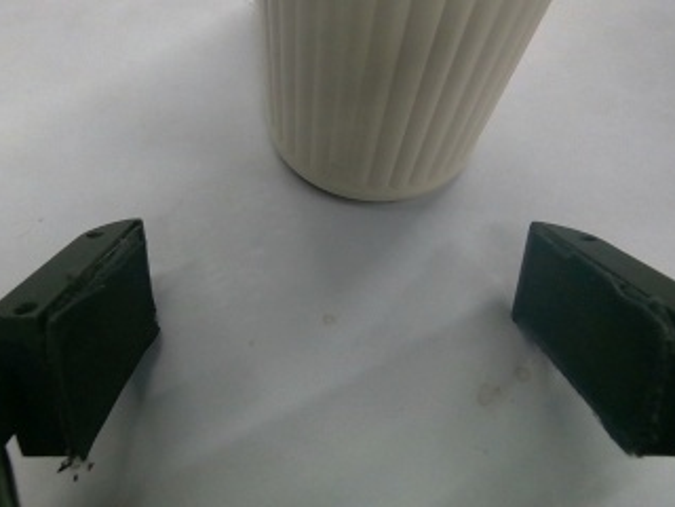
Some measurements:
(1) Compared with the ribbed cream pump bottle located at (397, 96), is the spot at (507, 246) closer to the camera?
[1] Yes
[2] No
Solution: 2
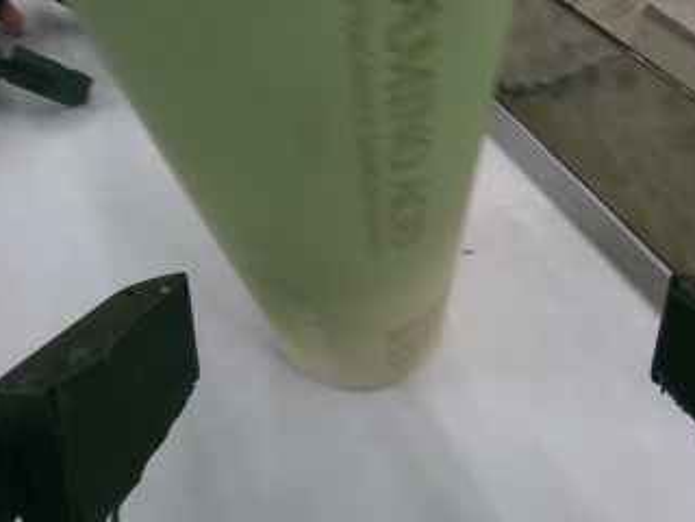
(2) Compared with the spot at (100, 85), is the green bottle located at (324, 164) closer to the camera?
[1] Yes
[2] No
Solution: 1
